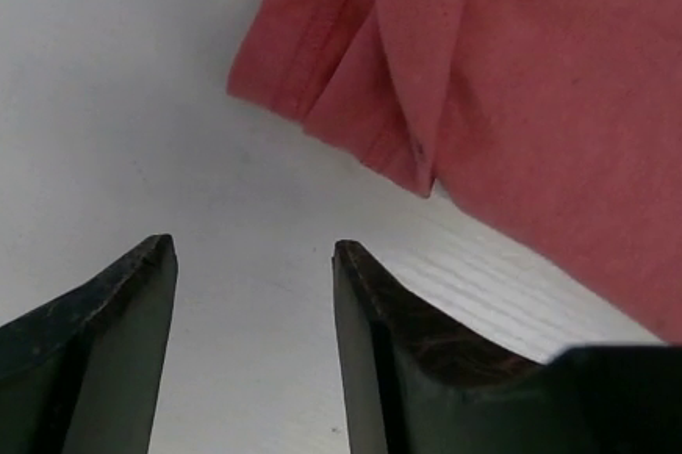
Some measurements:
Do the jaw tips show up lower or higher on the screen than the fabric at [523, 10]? Lower
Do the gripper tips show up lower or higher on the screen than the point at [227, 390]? Higher
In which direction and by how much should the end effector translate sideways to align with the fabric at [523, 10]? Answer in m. Right: 0.065 m
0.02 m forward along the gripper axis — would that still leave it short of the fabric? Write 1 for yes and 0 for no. 1
